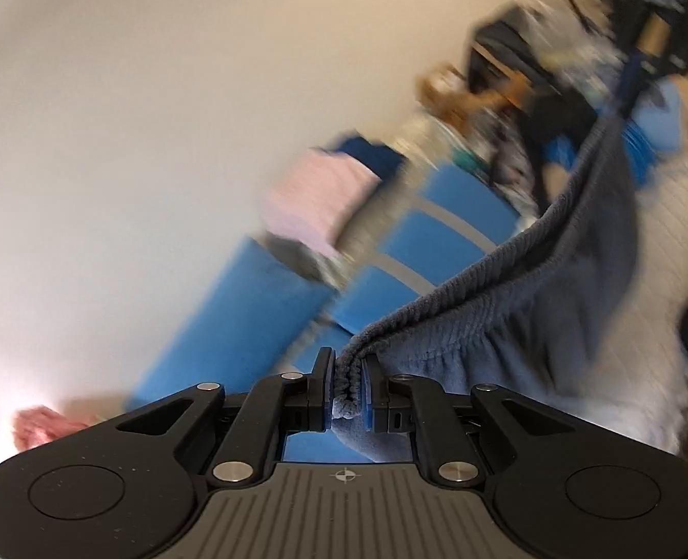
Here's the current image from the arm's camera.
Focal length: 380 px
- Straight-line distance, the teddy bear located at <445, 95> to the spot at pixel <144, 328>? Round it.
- 130cm.
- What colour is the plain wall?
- The wall is off-white.
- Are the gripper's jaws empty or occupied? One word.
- Occupied
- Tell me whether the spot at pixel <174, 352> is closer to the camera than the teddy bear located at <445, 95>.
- Yes.
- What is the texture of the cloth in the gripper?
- Ribbed and fuzzy
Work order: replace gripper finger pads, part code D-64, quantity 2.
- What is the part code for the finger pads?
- The part code is D-64.
